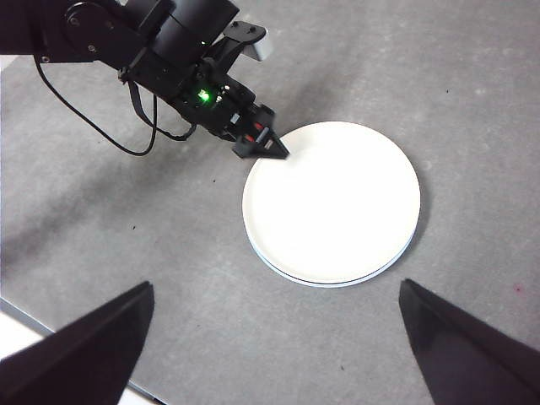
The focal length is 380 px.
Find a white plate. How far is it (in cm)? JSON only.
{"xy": [331, 211], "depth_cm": 46.5}
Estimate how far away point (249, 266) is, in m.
0.450
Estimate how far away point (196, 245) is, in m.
0.476
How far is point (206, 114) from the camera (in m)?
0.395
